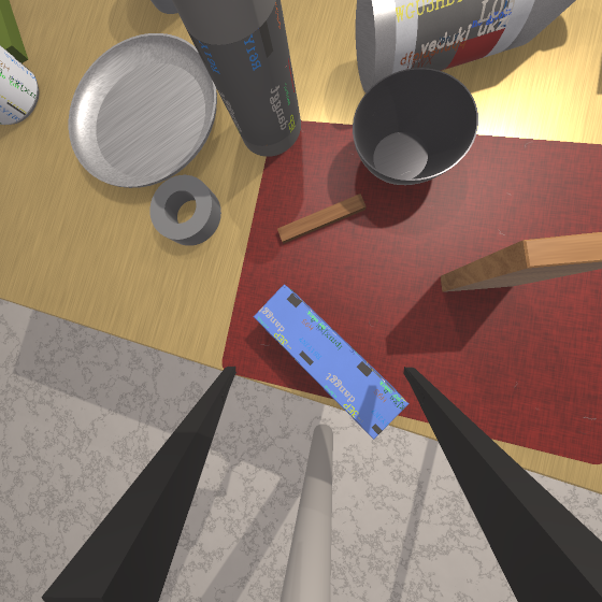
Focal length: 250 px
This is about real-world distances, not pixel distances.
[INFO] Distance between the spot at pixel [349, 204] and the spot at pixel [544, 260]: 14 cm
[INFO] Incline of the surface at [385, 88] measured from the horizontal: 71 deg
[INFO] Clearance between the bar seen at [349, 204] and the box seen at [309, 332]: 5 cm
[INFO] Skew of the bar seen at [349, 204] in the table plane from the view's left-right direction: 20 deg
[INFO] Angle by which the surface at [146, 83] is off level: 0 deg
